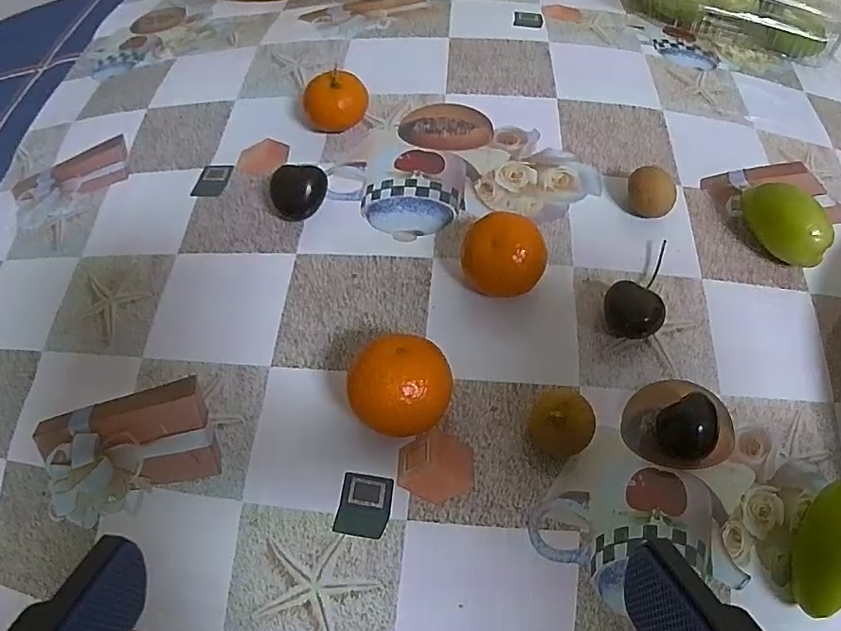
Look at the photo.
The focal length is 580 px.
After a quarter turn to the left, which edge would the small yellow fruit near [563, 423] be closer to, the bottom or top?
top

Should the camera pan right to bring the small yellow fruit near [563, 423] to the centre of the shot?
yes

